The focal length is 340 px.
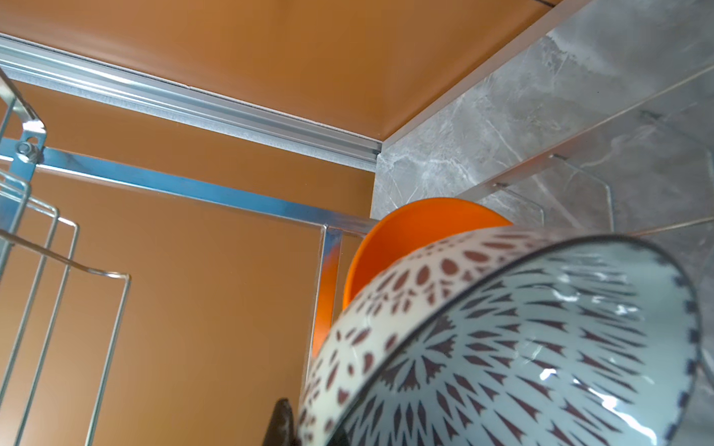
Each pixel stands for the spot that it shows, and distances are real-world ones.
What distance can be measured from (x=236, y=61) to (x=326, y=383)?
0.457 m

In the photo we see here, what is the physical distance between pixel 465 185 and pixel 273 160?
0.341 m

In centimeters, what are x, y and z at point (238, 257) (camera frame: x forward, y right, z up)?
(53.0, -19.6, -5.3)

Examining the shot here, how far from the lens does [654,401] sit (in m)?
0.115

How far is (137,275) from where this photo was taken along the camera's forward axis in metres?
0.472

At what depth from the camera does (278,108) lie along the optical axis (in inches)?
21.31

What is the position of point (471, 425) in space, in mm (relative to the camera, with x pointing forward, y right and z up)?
(131, 40, -69)

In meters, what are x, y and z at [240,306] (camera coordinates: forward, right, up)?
(0.522, -0.189, -0.125)

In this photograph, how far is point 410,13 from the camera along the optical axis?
1.109ft

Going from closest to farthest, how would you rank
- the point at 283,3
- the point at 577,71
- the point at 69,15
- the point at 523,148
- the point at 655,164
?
the point at 655,164 < the point at 577,71 < the point at 523,148 < the point at 283,3 < the point at 69,15

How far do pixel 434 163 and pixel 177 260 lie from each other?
0.395 metres

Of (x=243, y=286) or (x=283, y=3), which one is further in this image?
(x=243, y=286)

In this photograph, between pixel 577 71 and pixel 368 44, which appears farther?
pixel 368 44

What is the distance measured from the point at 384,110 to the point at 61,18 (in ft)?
1.442

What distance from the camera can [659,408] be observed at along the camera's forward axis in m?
0.114

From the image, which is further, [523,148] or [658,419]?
[523,148]

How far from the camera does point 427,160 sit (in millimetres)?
418

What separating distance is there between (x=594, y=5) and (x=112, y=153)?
58.2 cm

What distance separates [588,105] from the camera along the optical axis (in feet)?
0.812

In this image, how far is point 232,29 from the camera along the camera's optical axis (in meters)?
0.373

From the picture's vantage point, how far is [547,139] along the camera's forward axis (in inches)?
10.65

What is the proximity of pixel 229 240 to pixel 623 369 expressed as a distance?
0.504 meters

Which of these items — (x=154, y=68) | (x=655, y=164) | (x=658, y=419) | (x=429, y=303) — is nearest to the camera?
(x=429, y=303)
